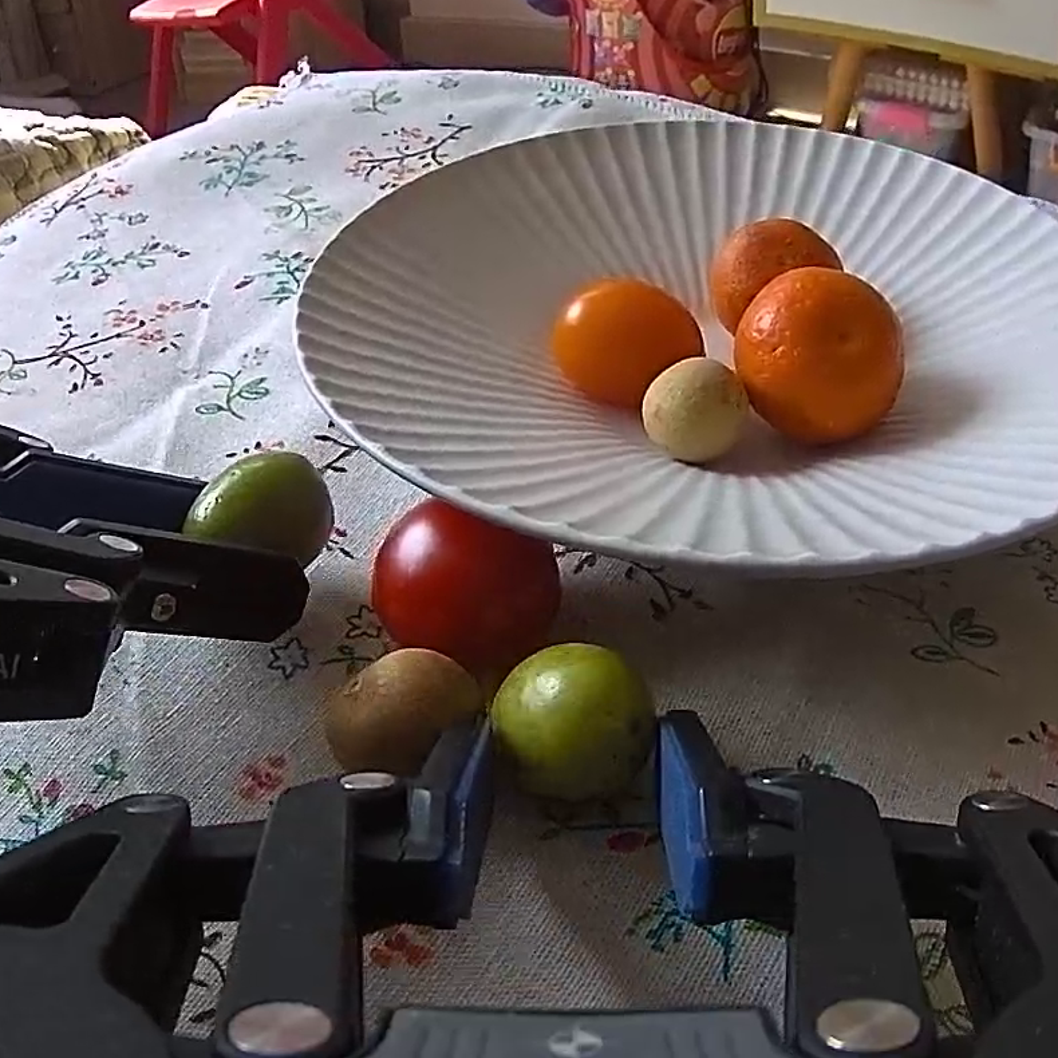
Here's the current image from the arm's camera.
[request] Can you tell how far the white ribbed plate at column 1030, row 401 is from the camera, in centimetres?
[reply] The white ribbed plate at column 1030, row 401 appears at a camera distance of 20.8 centimetres.
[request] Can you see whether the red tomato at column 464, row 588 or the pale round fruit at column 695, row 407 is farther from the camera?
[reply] In terms of distance to the camera, between the red tomato at column 464, row 588 and the pale round fruit at column 695, row 407 the larger belongs to the pale round fruit.
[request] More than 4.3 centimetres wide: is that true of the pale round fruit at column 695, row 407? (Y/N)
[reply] N
